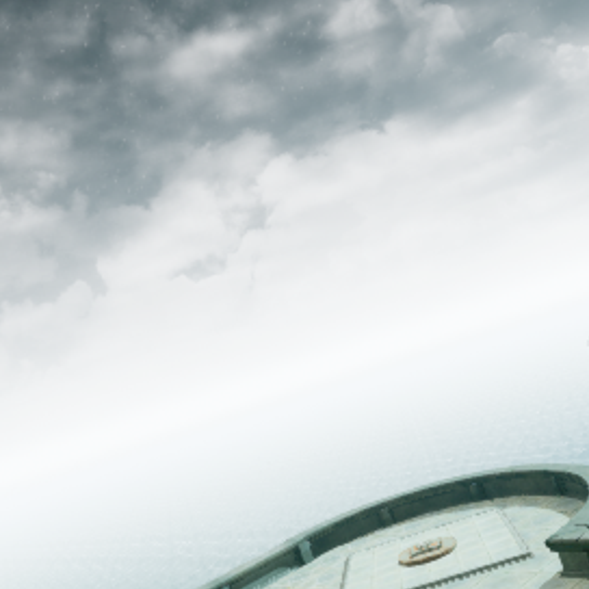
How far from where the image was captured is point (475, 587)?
20128 mm

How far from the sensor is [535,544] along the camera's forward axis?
71.5 ft

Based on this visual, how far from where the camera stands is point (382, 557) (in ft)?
83.0

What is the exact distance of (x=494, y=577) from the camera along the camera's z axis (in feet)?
67.0

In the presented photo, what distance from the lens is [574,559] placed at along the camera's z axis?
61.0 ft

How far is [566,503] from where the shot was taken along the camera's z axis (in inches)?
971

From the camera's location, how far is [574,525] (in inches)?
782

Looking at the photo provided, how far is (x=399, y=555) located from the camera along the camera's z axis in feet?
80.1

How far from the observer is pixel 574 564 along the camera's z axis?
1861 centimetres
